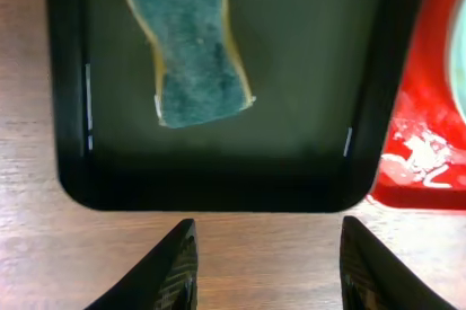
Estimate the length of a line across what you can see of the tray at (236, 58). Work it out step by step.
Physical span ~ 18.9 cm
Edges: (51, 58), (404, 58)
Span in pixels = 404 - 51 = 353 px
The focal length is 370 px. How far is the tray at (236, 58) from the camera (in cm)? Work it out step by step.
Depth = focal length * physical span / span in pixels = 370 * 18.9 / 353 = 19.8 cm
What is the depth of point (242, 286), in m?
0.29
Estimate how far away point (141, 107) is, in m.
0.23
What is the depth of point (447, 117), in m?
0.27
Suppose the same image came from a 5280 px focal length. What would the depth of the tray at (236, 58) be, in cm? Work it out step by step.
Depth = focal length * physical span / span in pixels = 5280 * 18.9 / 353 = 282.7 cm
